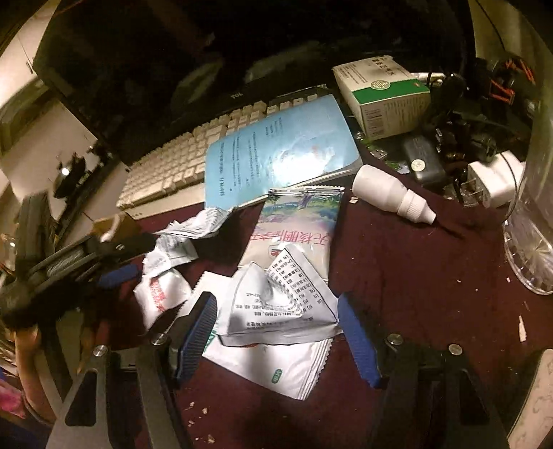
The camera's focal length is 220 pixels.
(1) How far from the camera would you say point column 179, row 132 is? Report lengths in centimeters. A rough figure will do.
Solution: 35 cm.
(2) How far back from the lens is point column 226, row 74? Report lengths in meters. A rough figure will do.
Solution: 0.26 m.
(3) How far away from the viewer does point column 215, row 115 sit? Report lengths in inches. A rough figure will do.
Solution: 13 in.
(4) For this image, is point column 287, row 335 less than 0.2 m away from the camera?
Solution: Yes.
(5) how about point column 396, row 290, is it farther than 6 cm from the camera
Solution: Yes.
